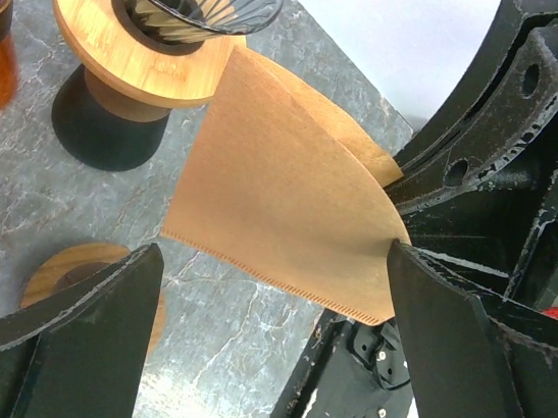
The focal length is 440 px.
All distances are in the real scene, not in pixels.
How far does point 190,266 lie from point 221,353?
0.078 meters

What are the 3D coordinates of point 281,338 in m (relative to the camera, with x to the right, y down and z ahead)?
(0.002, 0.120, 0.408)

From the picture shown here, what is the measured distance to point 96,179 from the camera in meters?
0.360

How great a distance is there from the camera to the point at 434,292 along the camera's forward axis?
0.346 feet

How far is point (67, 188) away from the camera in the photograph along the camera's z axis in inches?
13.61

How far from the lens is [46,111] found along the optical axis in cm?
35.6

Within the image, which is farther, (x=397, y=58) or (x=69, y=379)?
(x=397, y=58)

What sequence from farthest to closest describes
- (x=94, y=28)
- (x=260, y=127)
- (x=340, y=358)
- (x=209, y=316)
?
1. (x=340, y=358)
2. (x=209, y=316)
3. (x=94, y=28)
4. (x=260, y=127)

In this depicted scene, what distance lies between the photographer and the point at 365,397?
434 mm

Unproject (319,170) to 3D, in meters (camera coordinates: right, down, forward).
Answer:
(0.012, -0.012, 0.133)

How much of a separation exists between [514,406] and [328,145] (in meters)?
0.079

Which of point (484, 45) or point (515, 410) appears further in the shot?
point (484, 45)

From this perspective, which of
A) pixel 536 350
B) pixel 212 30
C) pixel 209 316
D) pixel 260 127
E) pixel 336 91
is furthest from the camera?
pixel 336 91

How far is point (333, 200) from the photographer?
14.0cm

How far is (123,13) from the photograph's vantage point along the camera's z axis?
25.4 centimetres

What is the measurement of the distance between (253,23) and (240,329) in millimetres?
257

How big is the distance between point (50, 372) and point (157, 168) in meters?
0.331

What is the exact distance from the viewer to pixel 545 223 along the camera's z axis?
123 millimetres

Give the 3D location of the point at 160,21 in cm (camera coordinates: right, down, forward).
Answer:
(-6.1, -9.7, 22.5)

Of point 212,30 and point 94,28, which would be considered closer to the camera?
point 212,30

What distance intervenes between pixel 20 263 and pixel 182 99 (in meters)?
0.171

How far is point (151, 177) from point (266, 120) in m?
0.284

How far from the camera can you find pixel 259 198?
14.8 cm
